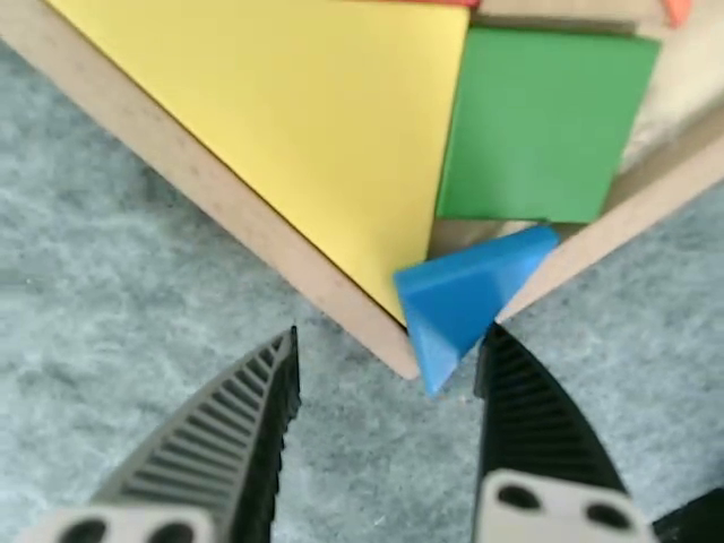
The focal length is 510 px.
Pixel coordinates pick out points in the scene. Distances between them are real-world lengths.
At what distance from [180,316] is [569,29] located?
0.339 ft

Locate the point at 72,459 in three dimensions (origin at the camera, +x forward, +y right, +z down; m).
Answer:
(0.150, -0.084, 0.056)

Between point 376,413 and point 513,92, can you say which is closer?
point 513,92

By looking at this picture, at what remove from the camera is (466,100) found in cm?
9.4

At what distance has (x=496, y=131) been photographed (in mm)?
97

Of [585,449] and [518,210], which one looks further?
[518,210]

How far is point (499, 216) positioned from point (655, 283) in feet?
0.187

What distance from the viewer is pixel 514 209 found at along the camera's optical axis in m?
0.107

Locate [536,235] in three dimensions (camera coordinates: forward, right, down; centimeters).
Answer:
(10.5, 3.6, -0.7)

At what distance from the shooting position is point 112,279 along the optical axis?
118mm

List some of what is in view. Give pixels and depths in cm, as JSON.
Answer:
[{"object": "green square", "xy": [543, 119], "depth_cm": 9.6}, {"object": "small light-blue triangle", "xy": [464, 299], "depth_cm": 10.9}, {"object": "yellow triangle", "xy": [284, 113], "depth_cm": 9.4}]

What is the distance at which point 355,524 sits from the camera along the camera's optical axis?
0.182 meters

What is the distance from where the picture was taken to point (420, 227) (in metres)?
0.109

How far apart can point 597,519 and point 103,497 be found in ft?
0.234

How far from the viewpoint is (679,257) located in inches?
5.15

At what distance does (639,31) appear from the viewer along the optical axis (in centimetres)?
9.1

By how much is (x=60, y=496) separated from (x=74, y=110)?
124 millimetres

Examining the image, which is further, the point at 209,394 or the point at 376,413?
the point at 376,413
